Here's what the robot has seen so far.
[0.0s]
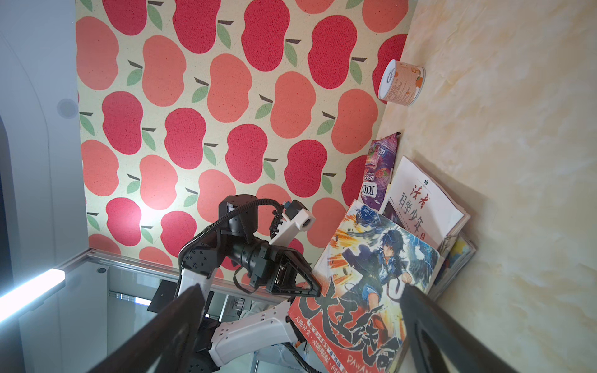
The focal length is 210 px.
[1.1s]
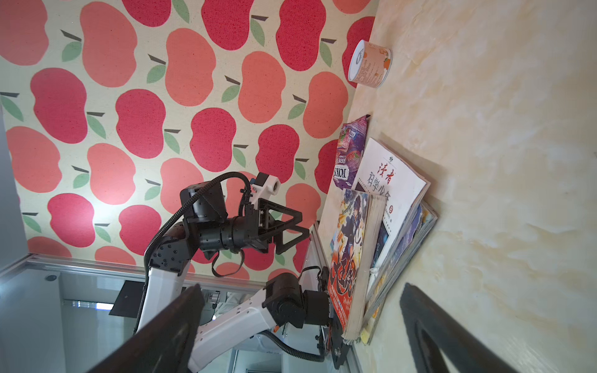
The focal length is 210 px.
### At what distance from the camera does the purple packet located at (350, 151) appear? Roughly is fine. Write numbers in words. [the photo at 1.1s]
Four hundred seventy millimetres.

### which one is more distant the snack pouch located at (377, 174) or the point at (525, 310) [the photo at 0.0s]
The snack pouch located at (377, 174).

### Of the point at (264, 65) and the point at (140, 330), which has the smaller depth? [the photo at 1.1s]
The point at (140, 330).

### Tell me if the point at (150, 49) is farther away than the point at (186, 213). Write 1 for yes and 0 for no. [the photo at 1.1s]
1

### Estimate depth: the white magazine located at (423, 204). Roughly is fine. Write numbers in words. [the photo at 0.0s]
Two hundred ninety-six millimetres.

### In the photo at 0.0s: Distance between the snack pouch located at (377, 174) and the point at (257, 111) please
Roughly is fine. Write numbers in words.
Four hundred nine millimetres.

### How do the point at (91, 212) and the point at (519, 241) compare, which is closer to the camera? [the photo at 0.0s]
The point at (519, 241).

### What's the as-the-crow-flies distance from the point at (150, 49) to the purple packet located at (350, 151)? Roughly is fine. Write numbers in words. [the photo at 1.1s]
Five hundred ninety-eight millimetres.

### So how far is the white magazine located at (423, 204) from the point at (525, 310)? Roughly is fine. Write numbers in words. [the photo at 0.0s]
One hundred forty-four millimetres.

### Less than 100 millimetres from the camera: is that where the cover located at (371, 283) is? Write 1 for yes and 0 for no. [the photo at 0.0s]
0

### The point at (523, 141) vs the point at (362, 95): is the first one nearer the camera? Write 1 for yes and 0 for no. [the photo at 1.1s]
1

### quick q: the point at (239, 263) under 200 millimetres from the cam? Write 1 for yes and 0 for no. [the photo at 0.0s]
0

